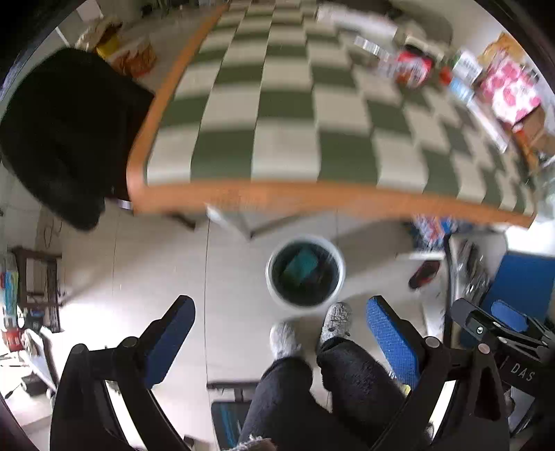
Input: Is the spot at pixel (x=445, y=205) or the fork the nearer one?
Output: No fork visible.
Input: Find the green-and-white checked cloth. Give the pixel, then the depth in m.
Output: (x=278, y=115), 0.23 m
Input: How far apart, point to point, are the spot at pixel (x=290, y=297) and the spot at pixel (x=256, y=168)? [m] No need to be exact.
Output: 0.57 m.
